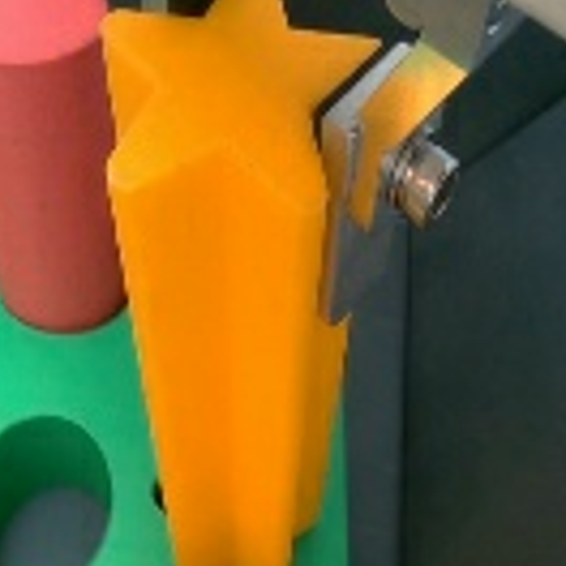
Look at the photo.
What's the distance to the point at (x=225, y=405) from the camera position?
[A] 7.5 centimetres
[B] 16.5 centimetres
[C] 11.1 centimetres
-> B
What depth does the camera see the point at (x=362, y=105) at?
[A] 24.7 centimetres
[B] 11.7 centimetres
[C] 5.5 centimetres
-> B
I'm trying to tell which is farther from the camera, the point at (x=439, y=242) or the point at (x=62, y=242).
[A] the point at (x=62, y=242)
[B] the point at (x=439, y=242)
-> B
